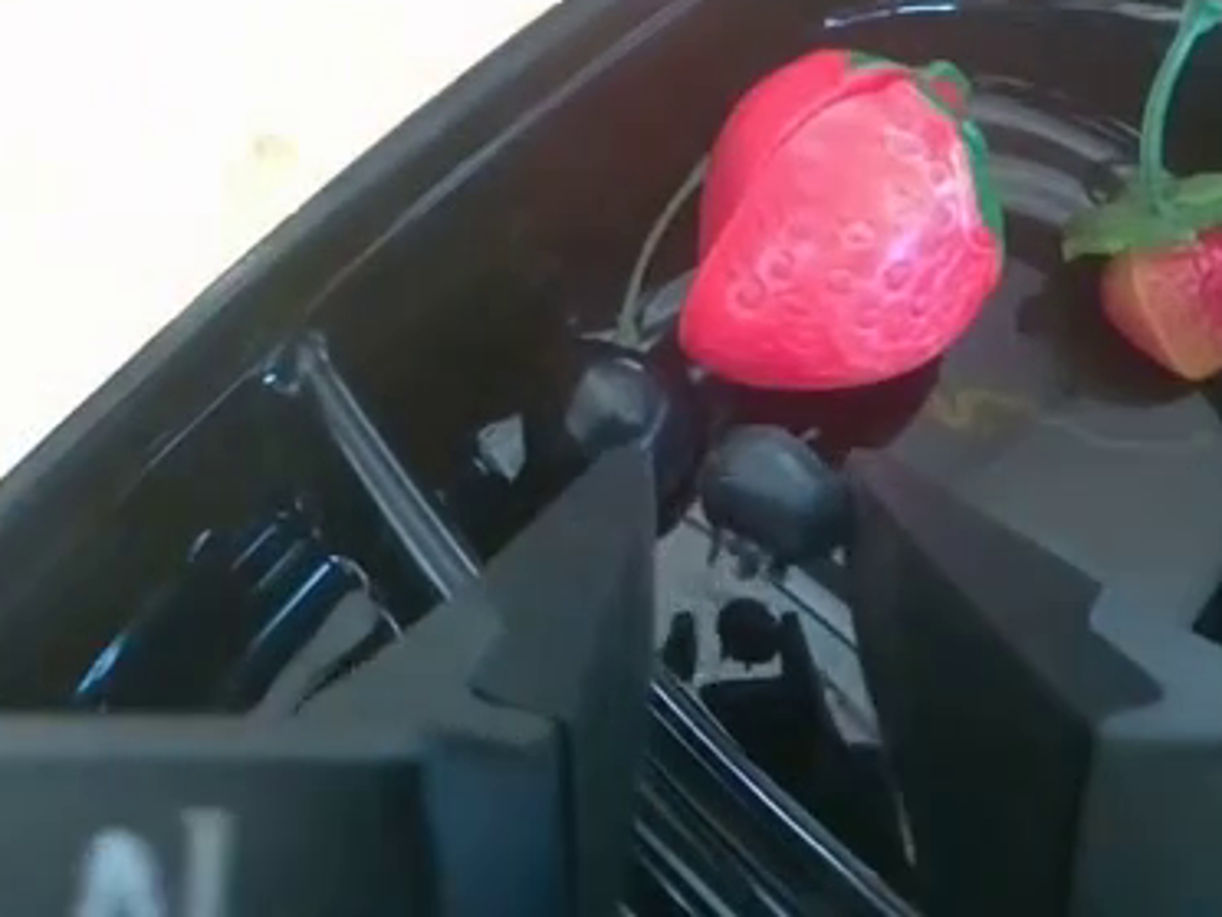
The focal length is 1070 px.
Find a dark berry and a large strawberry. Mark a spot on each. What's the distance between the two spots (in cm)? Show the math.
Dark berry: pixel (773, 494), depth ≈ 13.0 cm
Large strawberry: pixel (849, 228), depth ≈ 13.0 cm
Difference in the image plane ≈ 3.4 cm
Depth difference = 13.0 - 13.0 = 0.0 cm
Distance = sqrt(difference in the image plane^2 + depth difference^2) = sqrt(3.4^2 + 0.0^2) = 3.4 cm
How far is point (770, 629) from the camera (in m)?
0.138
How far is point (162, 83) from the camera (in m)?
0.198
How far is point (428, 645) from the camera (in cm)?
6.4
